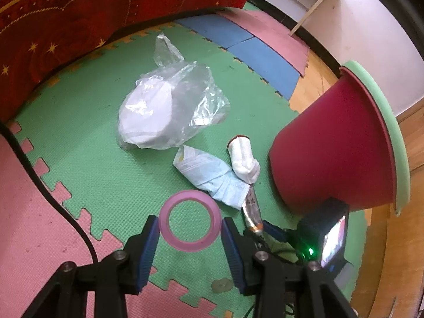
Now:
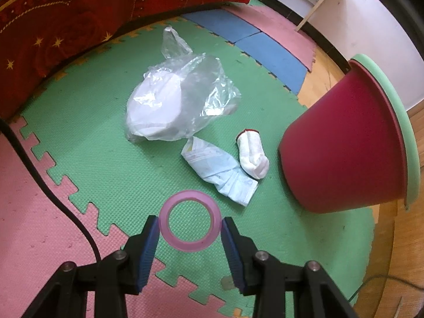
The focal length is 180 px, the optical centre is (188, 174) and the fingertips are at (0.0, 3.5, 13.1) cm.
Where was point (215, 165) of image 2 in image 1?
[207, 172]
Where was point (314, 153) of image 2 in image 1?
[303, 159]
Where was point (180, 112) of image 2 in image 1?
[170, 121]
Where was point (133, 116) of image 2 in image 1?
[125, 123]
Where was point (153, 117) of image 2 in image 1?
[144, 125]
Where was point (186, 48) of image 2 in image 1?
[178, 55]
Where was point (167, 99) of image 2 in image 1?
[158, 107]
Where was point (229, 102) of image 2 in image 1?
[218, 111]
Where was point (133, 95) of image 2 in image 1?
[125, 102]
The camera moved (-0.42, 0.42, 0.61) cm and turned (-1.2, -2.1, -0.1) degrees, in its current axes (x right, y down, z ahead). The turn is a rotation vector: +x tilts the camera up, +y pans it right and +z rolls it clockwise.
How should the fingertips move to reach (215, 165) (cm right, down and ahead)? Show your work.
Same point in image 1: (207, 172)
Lens distortion: small
With the camera's turn undone = (207, 172) rotated by (1.2, 2.1, 0.1) degrees = (214, 168)
Disparity in y = 168 − 165 = 3 px, too small to triangulate
Estimated depth ≈ 26.4 cm
Right of the camera = (x − centre x) × depth / focal length = (215 − 188) × 26.4 / 180 = 4.0 cm
Down from the camera = (y − centre y) × depth / focal length = (165 − 174) × 26.4 / 180 = -1.3 cm
Offset = (right, down, depth) − fingertips = (4.0, -1.3, 26.4) − (0.0, 3.5, 13.1) = (4.0, -4.8, 13.3) cm
Between the fingers? no
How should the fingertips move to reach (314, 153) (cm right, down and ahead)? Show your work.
Same point in image 1: (303, 159)
Lens distortion: too large to triangulate
Estimated depth ≈ 23.1 cm
Right of the camera ≈ 19.7 cm
Down from the camera ≈ -3.4 cm
Offset = (right, down, depth) − fingertips = (19.7, -3.4, 23.1) − (0.0, 3.5, 13.1) = (19.7, -6.9, 10.0) cm
Between the fingers? no
